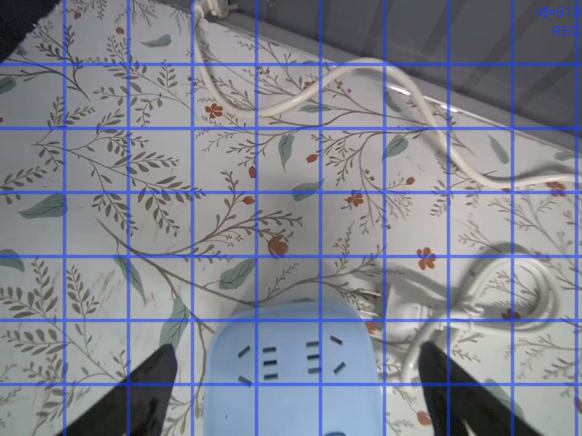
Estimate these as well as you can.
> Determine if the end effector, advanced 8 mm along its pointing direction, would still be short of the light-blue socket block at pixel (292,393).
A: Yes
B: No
A
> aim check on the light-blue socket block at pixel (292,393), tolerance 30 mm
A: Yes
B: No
B
